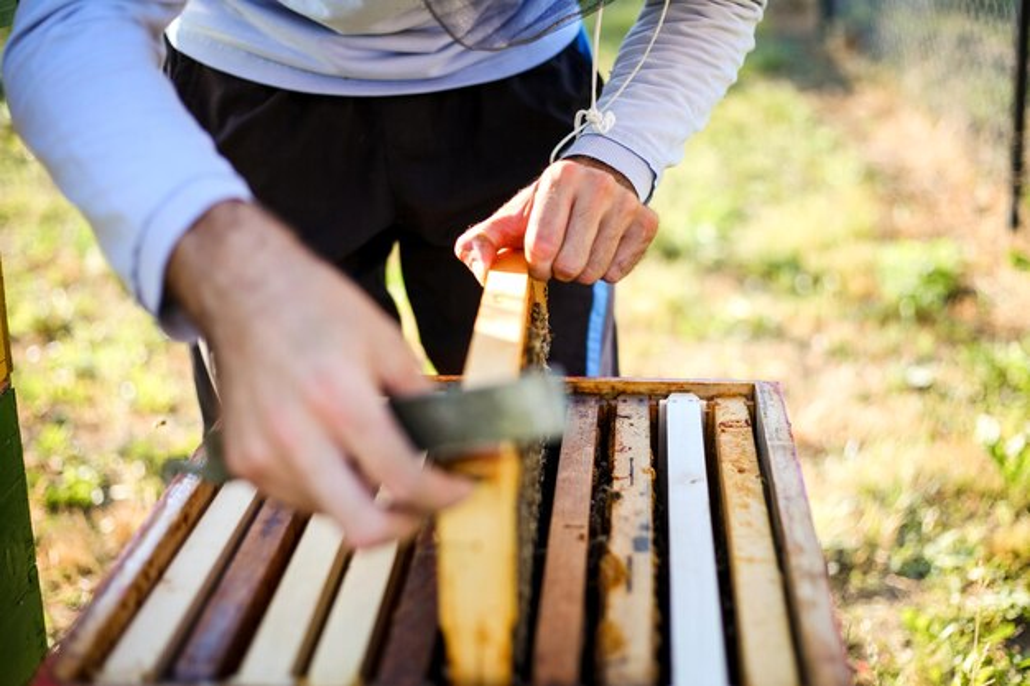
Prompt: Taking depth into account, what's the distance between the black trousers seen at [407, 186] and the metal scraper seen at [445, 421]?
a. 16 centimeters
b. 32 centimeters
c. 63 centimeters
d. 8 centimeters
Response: c

